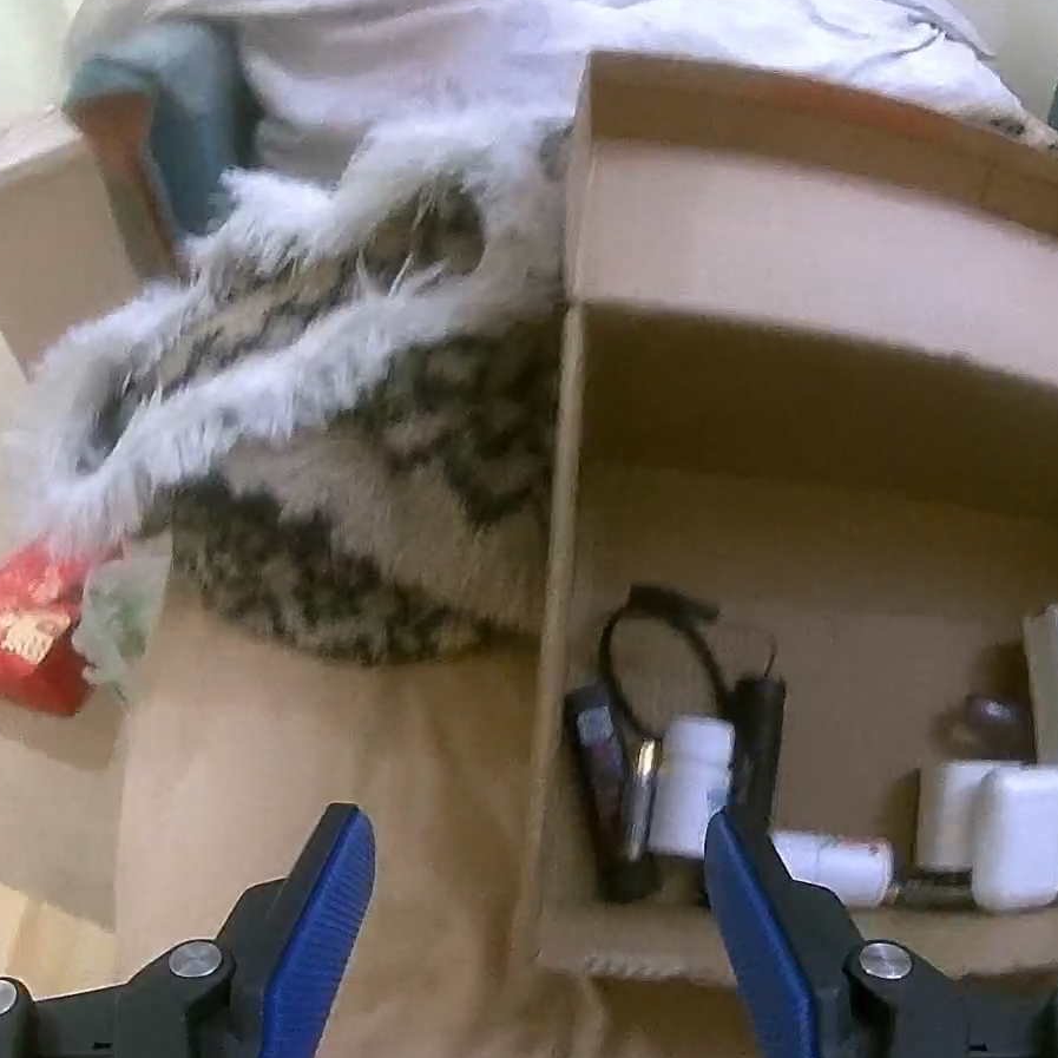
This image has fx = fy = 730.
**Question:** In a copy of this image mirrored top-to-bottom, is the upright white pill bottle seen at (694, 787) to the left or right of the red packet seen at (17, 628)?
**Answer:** Right

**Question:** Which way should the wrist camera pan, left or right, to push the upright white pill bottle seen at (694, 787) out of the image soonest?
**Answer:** Left

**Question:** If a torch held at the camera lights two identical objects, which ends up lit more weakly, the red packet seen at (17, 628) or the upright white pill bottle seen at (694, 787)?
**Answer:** The red packet

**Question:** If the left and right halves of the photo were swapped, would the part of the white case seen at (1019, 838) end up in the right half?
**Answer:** No

